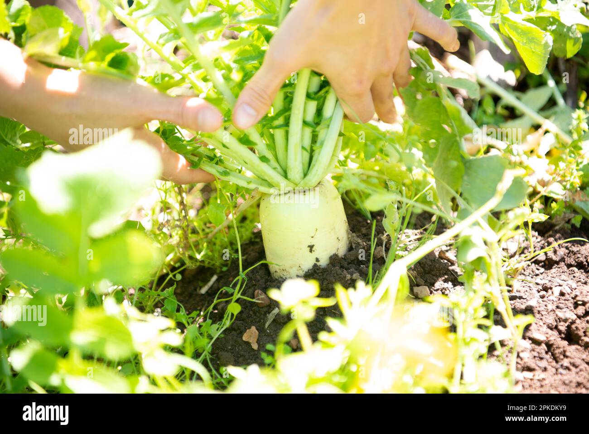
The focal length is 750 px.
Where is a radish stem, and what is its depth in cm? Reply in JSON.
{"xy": [296, 127], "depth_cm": 64.3}
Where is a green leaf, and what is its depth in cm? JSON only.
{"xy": [448, 171], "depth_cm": 60.5}
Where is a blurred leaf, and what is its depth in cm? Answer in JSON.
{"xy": [94, 180], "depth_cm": 42.3}
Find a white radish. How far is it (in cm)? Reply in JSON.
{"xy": [302, 229], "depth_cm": 68.0}
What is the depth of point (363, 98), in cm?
65.0
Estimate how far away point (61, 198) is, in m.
0.418
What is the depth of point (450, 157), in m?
0.610
